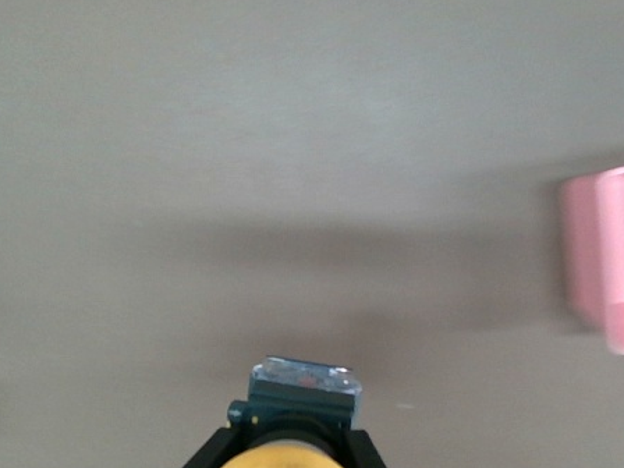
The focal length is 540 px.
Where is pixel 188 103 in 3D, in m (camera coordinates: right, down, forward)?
(-0.081, -0.085, 0.362)

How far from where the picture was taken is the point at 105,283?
14.86 inches

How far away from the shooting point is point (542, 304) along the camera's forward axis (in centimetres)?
37.2

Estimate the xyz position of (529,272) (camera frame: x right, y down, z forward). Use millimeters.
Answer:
(152, 27, 369)

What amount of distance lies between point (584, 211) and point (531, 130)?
6.4 centimetres

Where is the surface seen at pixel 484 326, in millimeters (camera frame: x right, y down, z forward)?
(122, 66, 375)

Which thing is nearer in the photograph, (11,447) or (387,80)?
(387,80)

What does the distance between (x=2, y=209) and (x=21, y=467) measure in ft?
0.628

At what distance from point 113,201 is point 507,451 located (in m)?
0.335

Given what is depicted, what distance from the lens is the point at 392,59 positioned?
0.355m

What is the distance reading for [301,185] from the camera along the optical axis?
36.6 cm

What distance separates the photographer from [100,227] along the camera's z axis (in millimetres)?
373

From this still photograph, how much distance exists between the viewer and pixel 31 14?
358 mm

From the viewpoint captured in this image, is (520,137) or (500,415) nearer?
(520,137)

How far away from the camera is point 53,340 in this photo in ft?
1.258

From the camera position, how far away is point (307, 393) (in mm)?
171

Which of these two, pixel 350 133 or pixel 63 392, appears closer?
pixel 350 133

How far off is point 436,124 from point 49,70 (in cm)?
25.6

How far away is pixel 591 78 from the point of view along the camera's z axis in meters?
0.353

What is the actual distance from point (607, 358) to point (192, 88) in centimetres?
34.5

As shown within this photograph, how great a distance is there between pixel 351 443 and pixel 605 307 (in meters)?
0.251
